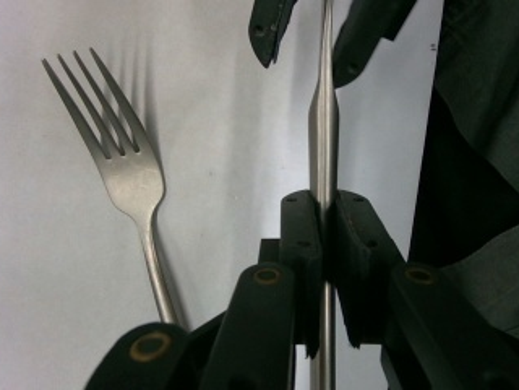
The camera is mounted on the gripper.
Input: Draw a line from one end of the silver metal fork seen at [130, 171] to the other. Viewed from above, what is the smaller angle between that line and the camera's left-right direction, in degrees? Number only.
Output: 66
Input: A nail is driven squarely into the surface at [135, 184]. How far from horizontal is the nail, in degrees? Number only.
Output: 89
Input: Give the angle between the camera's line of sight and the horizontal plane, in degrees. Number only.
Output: 85
